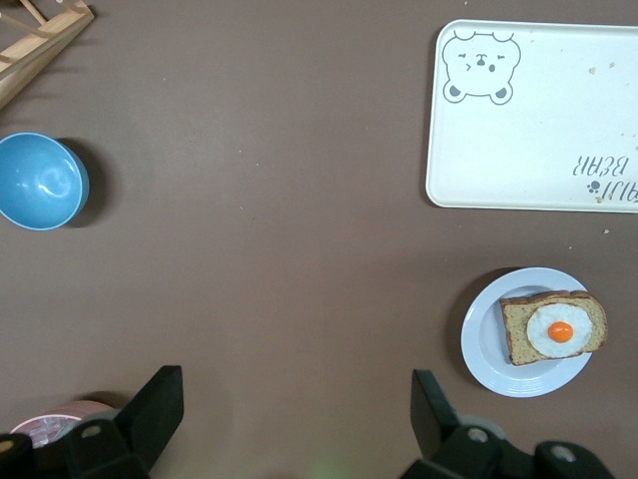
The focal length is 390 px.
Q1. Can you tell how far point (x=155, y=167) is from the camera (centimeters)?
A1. 59.3 cm

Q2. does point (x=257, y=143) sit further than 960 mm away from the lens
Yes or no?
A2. no

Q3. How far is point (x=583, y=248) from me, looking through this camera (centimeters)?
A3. 61.7 cm

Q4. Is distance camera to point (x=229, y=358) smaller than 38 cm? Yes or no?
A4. no

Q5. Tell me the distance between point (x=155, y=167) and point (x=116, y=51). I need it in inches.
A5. 6.8 in

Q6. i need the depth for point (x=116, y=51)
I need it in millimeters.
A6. 564 mm

